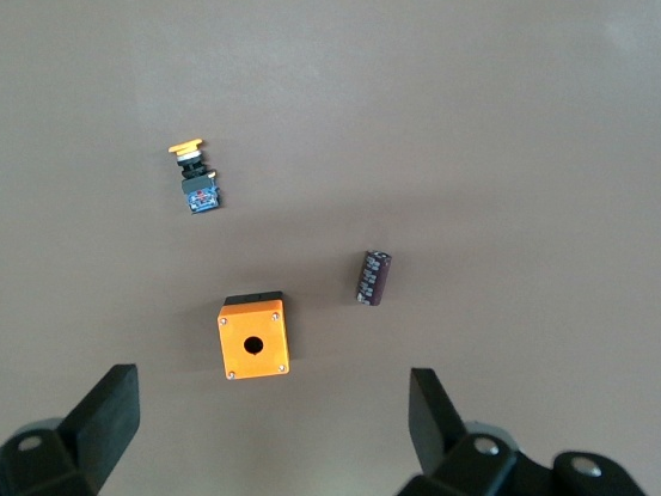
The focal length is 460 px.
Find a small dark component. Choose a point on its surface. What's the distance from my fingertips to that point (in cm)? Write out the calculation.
Where the fingertips would meet: pixel (278, 379), depth: about 16.4 cm
Small dark component: pixel (373, 277), depth: about 54.6 cm
Forward = object depth - fingertip depth = 54.6 - 16.4 = 38.2 cm
Right of the fingertips: about 8.7 cm
Down from the fingertips: about 1.9 cm
Straight-line distance = sqrt(forward^2 + right^2 + down^2) = sqrt(38.2^2 + 8.7^2 + 1.9^2) = 39.2 cm
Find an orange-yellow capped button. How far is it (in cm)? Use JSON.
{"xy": [195, 173], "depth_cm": 52.1}
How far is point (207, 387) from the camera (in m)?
0.59
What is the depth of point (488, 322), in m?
0.59
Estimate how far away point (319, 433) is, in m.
0.61
